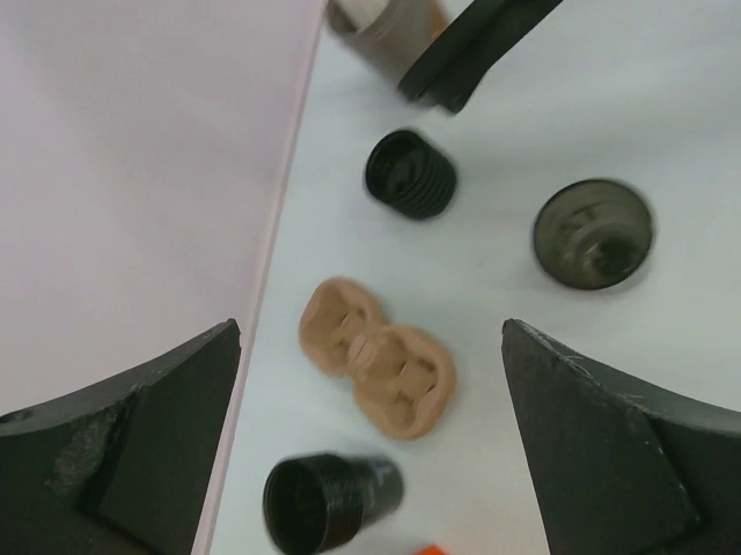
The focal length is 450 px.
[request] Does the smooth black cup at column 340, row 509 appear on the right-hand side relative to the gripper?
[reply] no
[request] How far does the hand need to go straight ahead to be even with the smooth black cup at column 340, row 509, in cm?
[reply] The smooth black cup at column 340, row 509 is 1.8 centimeters ahead.
